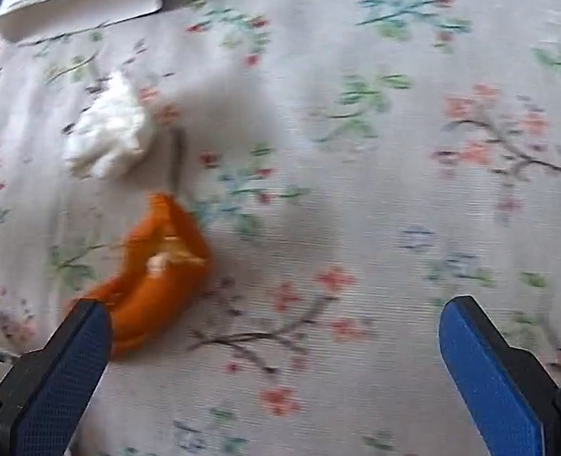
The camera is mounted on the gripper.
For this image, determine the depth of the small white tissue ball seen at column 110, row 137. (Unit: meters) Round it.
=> 0.16 m
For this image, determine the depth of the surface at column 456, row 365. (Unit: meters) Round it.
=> 0.10 m
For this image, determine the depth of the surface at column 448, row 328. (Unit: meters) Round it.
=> 0.11 m
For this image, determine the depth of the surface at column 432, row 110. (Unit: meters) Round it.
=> 0.17 m
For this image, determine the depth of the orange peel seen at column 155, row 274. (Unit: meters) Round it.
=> 0.15 m
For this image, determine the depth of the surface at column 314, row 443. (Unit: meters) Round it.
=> 0.14 m
